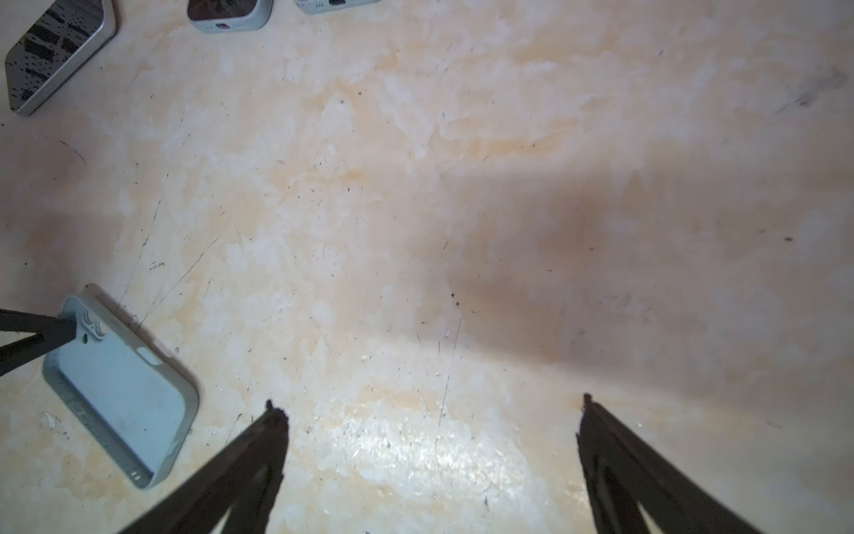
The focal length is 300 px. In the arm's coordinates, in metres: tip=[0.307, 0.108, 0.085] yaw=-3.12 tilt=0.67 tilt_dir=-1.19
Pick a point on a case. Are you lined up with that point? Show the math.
Case: at (120, 393)
Where the gripper would land, going straight down: (465, 380)
Offset right in the image ≈ -0.270 m
Offset up in the image ≈ -0.022 m
Image right, in the arm's axes = (cos(yaw), sin(yaw)) = (cos(-3.12), sin(-3.12)) = (-1.000, -0.022)
Image up, in the arm's axes = (-sin(yaw), cos(yaw)) = (0.022, -1.000)
Move = offset right * image right + offset up * image up = -0.270 * (-1.000, -0.022) + (-0.022) * (0.022, -1.000) = (0.270, 0.028) m
Target = tip + move = (0.307, 0.108) + (0.270, 0.028) = (0.577, 0.136) m
Distance to move = sqrt(0.270^2 + 0.028^2) = 0.271 m
Lined up (within 0.02 m)? 0.271 >= 0.02, so no
